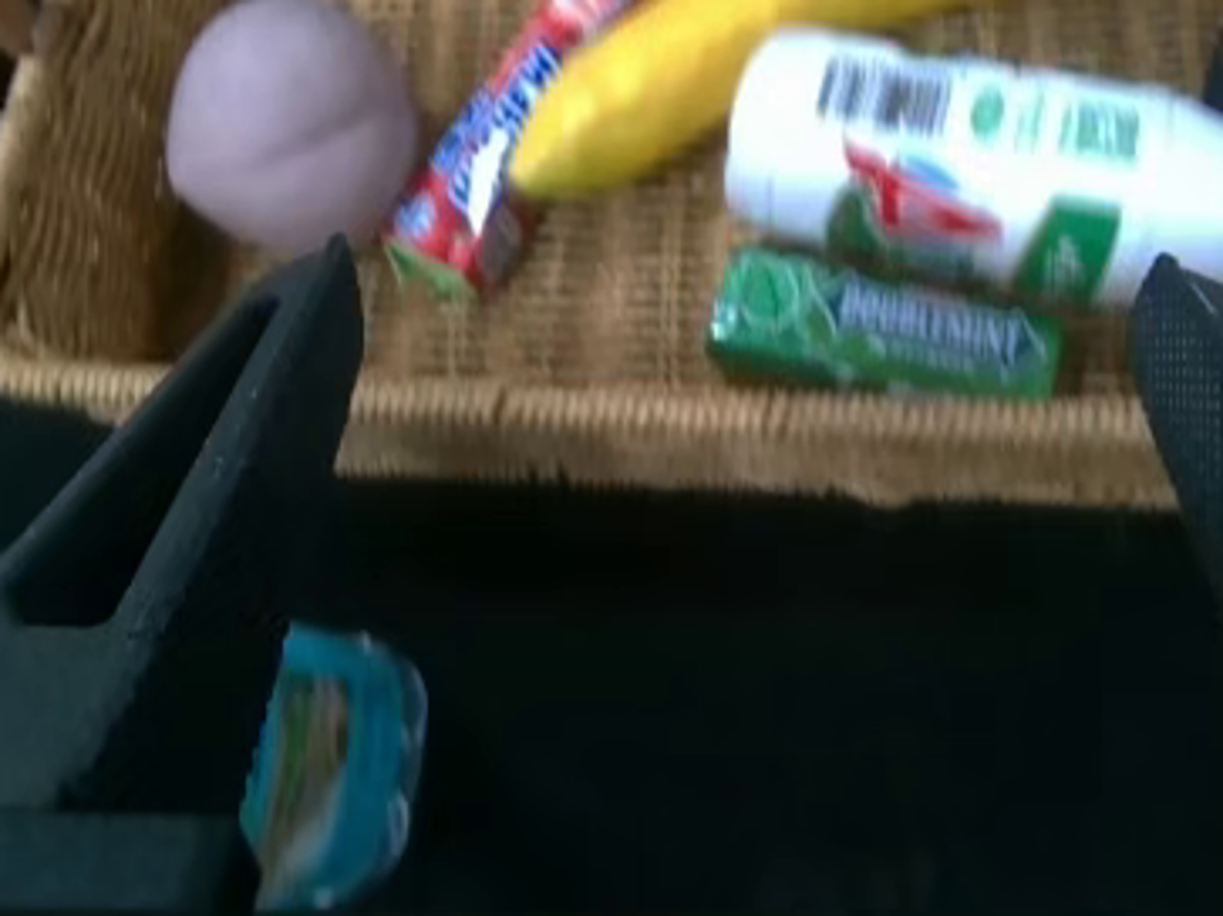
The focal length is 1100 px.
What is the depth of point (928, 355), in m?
0.258
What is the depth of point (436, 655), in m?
0.271
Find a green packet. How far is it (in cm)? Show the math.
Location: (891, 321)
Edges: (716, 305), (1059, 362)
Size in the image = √((1059 - 716)² + (362 - 305)²) = 348 px
Physical size ≈ 8.2 cm
Depth = focal length × physical size / size in the image = 1100 × 8.2 / 348 = 25.9 cm
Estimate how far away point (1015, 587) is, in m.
0.261
